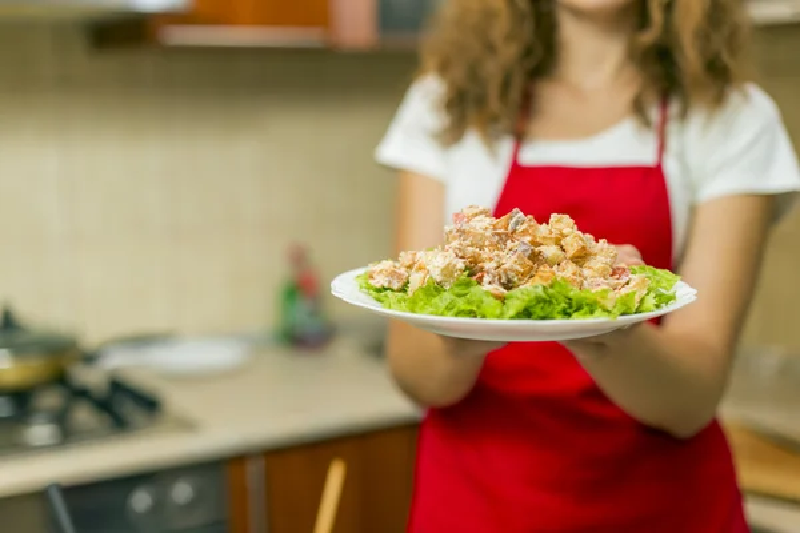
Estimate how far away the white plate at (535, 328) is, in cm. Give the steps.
Edges: (330, 286), (692, 302)
Physical size ≈ 27.0 cm
Apparent size = √((692 − 330)² + (302 − 286)²) = 362 px
Focal length ≈ 1040 px
Depth = focal length × physical size ÷ apparent size = 1040 × 27.0 ÷ 362 = 77.6 cm
